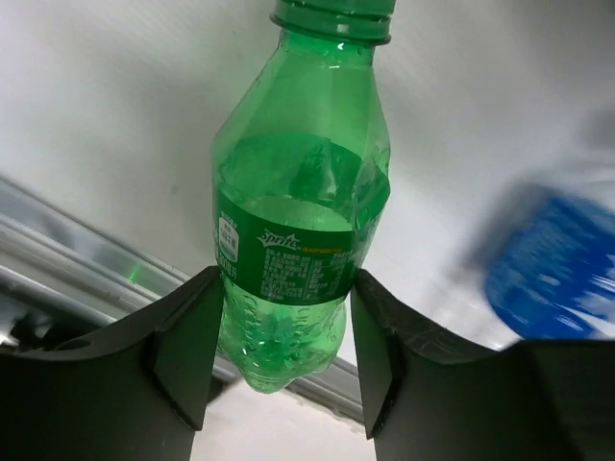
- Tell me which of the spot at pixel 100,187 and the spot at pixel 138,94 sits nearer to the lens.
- the spot at pixel 138,94
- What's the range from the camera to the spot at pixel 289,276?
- 119 millimeters
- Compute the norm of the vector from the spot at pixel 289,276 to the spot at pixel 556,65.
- 154 millimeters
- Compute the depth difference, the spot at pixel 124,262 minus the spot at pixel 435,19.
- 68 millimeters
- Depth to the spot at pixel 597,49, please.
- 162 millimeters
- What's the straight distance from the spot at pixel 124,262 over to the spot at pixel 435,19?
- 201 millimeters
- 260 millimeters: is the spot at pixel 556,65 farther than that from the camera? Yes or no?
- no
